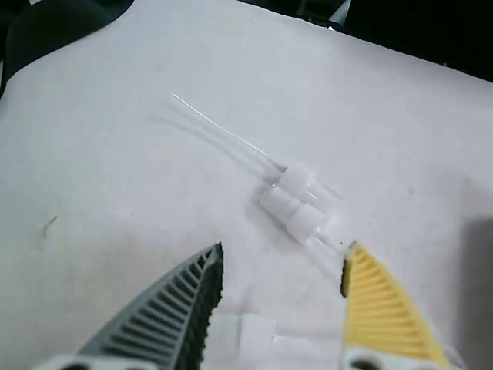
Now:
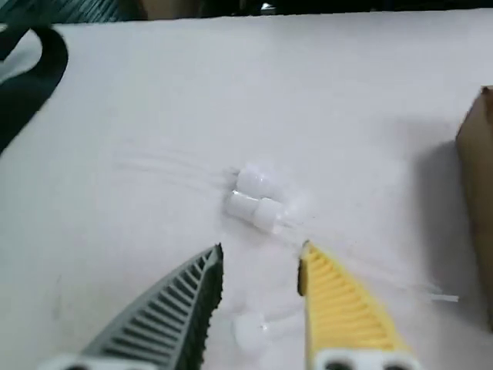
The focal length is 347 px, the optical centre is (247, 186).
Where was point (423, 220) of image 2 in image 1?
[463, 285]
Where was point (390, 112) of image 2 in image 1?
[450, 166]
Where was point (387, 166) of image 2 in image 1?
[437, 217]
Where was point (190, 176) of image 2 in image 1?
[232, 156]
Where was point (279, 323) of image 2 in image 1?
[289, 341]
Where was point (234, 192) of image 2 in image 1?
[275, 187]
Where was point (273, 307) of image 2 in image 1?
[287, 322]
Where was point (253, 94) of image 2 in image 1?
[316, 100]
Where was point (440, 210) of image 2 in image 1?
[482, 280]
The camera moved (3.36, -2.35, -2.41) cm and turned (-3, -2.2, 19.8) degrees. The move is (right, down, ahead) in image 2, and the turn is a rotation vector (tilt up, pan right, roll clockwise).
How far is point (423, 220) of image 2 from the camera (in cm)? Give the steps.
Match in image 1: (463, 285)
Lens distortion: small
With the camera's turn undone = (463, 285) rotated by (3, 2.2, -19.8) degrees = (498, 186)
Parallax in x = 498 − 423 = 75 px
Pixels from centre = 498 − 247 = 251 px
Depth = (focal length × move right − pixels from centre × move ahead) ÷ parallax = (347 × 3.36 − 251 × (-2.41)) ÷ 75 = (1165.92 − (-604.91)) ÷ 75 = 1770.83 ÷ 75 = 23.6 cm
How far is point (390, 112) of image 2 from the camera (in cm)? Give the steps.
Match in image 1: (450, 166)
Lens distortion: small
With the camera's turn undone = (450, 166) rotated by (3, 2.2, -19.8) degrees = (447, 75)
Parallax in x = 447 − 390 = 57 px
Pixels from centre = 447 − 247 = 200 px
Depth = (focal length × move right − pixels from centre × move ahead) ÷ parallax = (347 × 3.36 − 200 × (-2.41)) ÷ 57 = (1165.92 − (-482)) ÷ 57 = 1647.92 ÷ 57 = 28.9 cm
